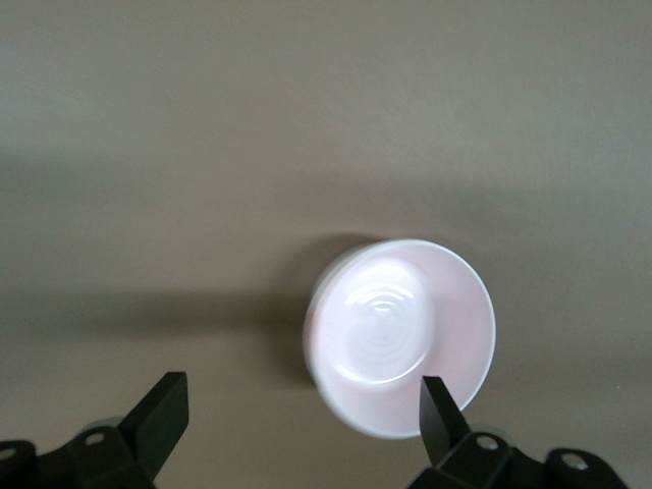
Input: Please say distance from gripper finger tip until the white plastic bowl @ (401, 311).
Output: approx. 0.120 metres
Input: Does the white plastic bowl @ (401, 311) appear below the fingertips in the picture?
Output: no
